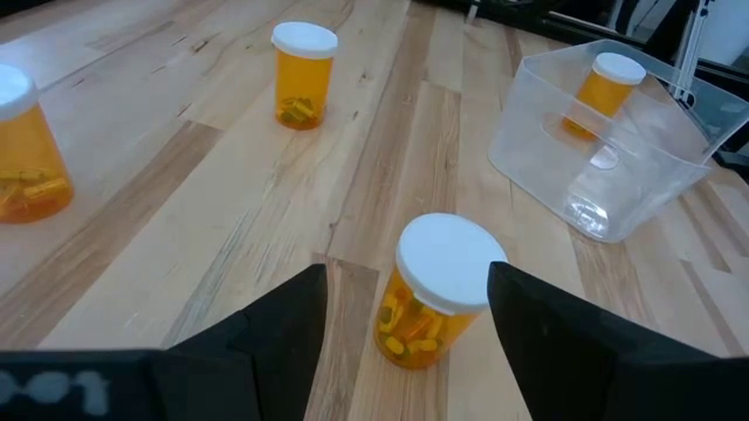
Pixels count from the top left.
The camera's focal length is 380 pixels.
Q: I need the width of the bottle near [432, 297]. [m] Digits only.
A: 0.040
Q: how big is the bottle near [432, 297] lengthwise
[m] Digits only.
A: 0.078
